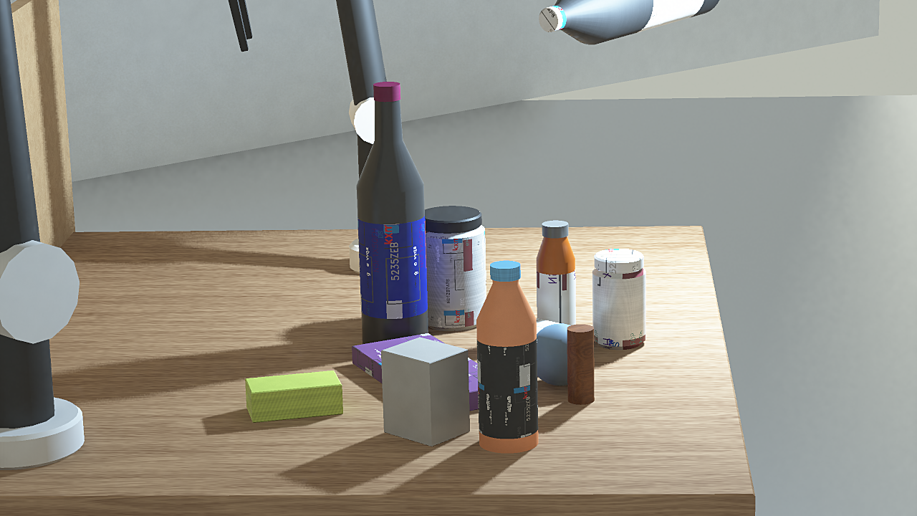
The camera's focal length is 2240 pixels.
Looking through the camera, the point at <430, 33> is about 6.67 m away.
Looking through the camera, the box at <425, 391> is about 2.22 m away.
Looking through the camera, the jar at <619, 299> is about 2.50 m away.
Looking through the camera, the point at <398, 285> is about 2.51 m away.
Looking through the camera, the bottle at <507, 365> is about 2.19 m away.
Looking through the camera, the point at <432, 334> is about 2.59 m away.
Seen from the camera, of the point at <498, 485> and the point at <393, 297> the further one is the point at <393, 297>.
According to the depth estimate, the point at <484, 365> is 2.20 m from the camera.
